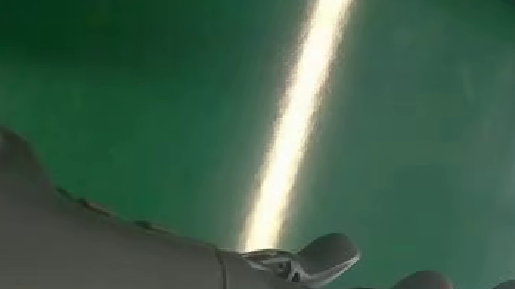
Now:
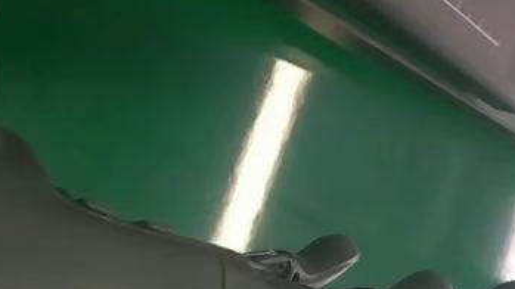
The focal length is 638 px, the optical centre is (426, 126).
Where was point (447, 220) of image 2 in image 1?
[509, 120]
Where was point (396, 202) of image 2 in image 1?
[460, 99]
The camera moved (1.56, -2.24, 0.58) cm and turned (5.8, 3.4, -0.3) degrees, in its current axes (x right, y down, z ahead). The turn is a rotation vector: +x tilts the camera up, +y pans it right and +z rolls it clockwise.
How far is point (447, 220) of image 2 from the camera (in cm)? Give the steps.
In image 1: (509, 120)
Lens distortion: small
Corrected for the turn = (509, 120) rotated by (-5.8, -3.4, 0.3) degrees = (471, 185)
Shift in y = 185 - 220 = -35 px
Pixels from centre = 185 - 126 = 59 px
Depth = (focal length × move down - pixels from centre × move ahead) / shift = (638 × (-2.24) - 59 × 0.58) / (-35) = (-1429.12 - 34.22) / (-35) = -1463.34 / (-35) = 41.8 cm
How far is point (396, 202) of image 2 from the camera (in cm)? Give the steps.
In image 1: (460, 99)
Lens distortion: small
Corrected for the turn = (460, 99) rotated by (-5.8, -3.4, 0.3) degrees = (422, 164)
Shift in y = 164 - 202 = -38 px
Pixels from centre = 164 - 126 = 38 px
Depth = (focal length × move down - pixels from centre × move ahead) / shift = (638 × (-2.24) - 38 × 0.58) / (-38) = (-1429.12 - 22.04) / (-38) = -1451.16 / (-38) = 38.2 cm
